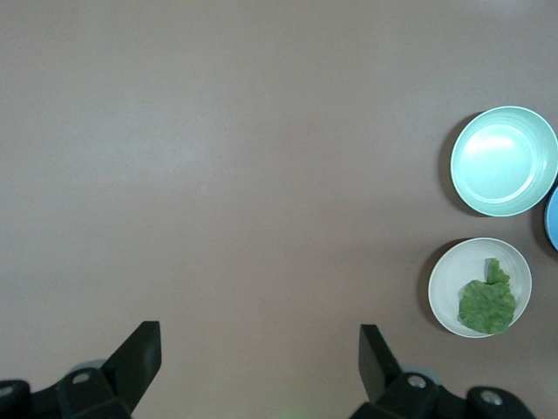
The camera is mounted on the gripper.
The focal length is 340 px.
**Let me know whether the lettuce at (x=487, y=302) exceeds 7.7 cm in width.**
yes

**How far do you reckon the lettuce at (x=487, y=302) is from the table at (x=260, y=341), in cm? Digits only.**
45

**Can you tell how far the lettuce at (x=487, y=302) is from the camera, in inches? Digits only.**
25

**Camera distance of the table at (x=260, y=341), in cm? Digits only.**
67

